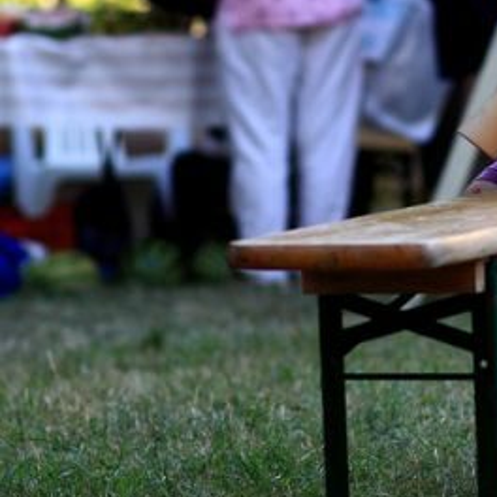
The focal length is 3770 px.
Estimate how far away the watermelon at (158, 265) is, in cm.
1634.4
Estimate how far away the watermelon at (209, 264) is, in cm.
1624.2
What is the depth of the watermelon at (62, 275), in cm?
1580.3
